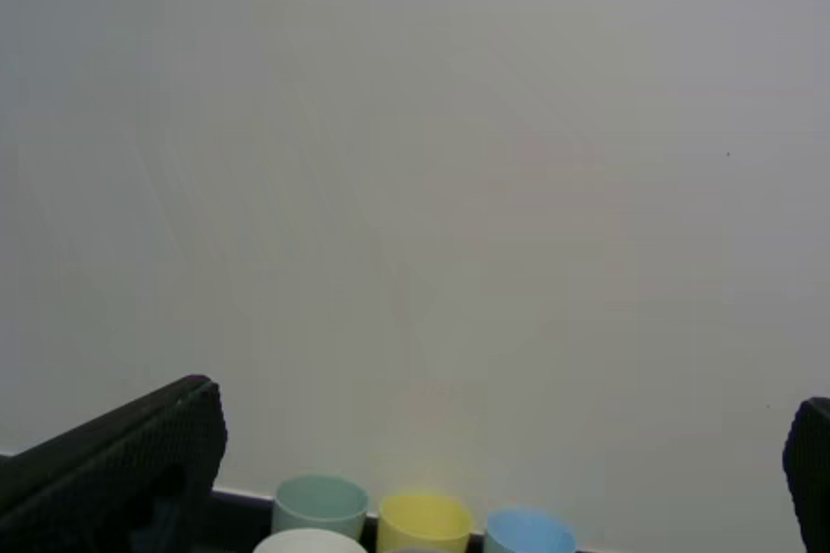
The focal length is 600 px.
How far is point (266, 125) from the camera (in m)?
0.52
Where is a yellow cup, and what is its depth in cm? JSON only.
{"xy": [424, 526], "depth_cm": 51.7}
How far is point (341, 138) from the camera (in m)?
0.53
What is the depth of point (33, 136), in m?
0.52
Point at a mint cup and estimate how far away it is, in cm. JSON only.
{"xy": [323, 502], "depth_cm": 52.1}
